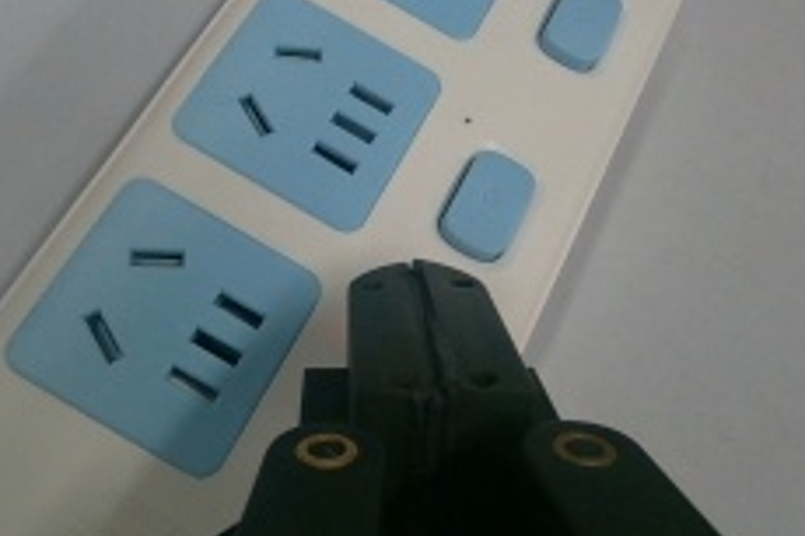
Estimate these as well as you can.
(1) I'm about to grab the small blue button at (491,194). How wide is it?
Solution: 1.2 cm.
